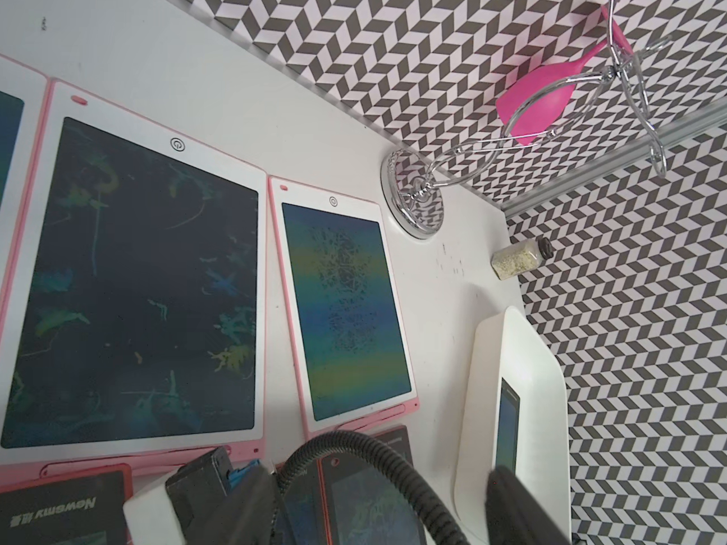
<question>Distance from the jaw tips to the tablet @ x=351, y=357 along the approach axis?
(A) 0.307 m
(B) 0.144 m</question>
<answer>(A) 0.307 m</answer>
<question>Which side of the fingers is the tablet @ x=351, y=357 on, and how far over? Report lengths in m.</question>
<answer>0.005 m left</answer>
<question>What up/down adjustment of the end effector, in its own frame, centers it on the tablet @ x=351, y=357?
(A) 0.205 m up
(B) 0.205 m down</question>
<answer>(B) 0.205 m down</answer>
